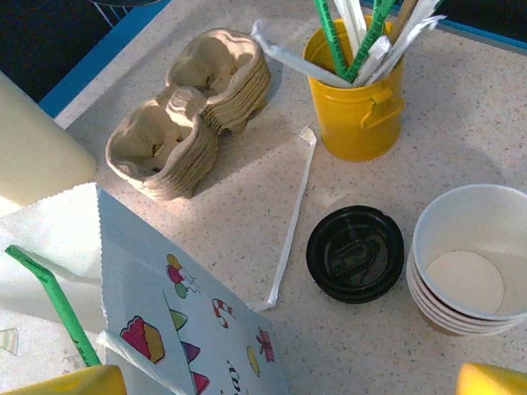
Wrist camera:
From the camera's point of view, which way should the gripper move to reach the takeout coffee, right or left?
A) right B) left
A)
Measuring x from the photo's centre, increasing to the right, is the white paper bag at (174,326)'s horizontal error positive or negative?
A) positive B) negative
B)
